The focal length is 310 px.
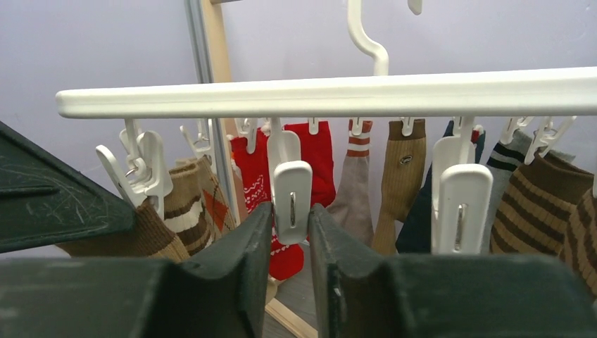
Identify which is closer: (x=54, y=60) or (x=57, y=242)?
(x=57, y=242)

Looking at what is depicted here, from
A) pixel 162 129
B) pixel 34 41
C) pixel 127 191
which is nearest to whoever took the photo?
pixel 127 191

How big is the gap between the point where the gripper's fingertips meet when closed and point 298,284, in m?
0.576

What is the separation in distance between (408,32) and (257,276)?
0.555m

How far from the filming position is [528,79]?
86 mm

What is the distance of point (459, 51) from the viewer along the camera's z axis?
1.636 feet

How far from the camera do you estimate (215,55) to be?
43.0 centimetres

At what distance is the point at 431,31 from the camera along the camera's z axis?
0.510 meters

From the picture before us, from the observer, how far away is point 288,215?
0.132m

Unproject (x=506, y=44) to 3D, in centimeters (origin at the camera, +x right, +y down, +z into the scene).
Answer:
(32.5, -19.8, 46.2)

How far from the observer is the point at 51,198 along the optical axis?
5.14 inches

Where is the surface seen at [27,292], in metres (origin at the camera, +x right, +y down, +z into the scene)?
(-0.029, 0.013, 0.032)

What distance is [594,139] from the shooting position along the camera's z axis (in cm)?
43.6

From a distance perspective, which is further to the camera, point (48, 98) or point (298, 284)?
point (298, 284)

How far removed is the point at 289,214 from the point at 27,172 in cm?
11.3

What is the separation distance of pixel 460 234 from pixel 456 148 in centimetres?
3.4

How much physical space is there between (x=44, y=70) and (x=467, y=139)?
0.623m

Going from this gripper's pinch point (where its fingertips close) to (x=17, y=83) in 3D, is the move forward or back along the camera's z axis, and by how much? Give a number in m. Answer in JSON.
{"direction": "forward", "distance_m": 0.314}

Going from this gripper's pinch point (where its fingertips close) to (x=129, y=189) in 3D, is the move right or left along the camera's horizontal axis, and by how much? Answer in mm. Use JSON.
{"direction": "left", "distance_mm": 84}

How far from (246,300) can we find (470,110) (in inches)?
3.40

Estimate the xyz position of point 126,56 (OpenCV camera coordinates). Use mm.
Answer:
(-333, -230, 596)

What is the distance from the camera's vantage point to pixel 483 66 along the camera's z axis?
486 mm

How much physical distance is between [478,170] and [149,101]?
0.128 meters

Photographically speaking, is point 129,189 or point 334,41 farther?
point 334,41

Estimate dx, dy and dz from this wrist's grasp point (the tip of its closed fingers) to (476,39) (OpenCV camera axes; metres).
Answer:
(0.292, -0.230, 0.331)

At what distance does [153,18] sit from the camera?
630 mm

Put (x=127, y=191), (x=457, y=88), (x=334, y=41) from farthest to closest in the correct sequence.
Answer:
1. (x=334, y=41)
2. (x=127, y=191)
3. (x=457, y=88)
